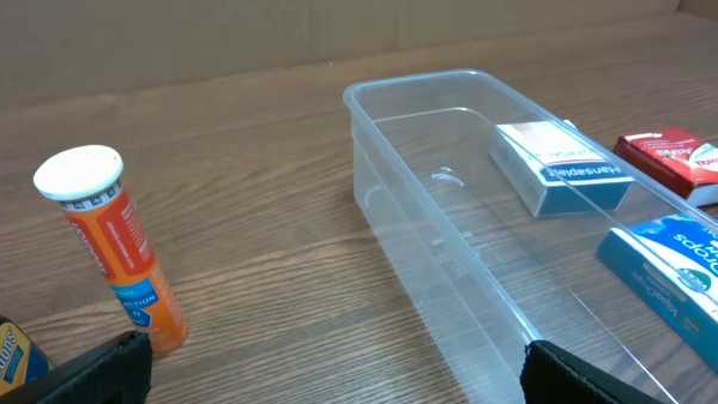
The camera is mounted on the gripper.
[request] How far does the red box seen at [668, 154] sit from the gripper fingertips?
A) 42.4 cm B) 69.9 cm
[reply] A) 42.4 cm
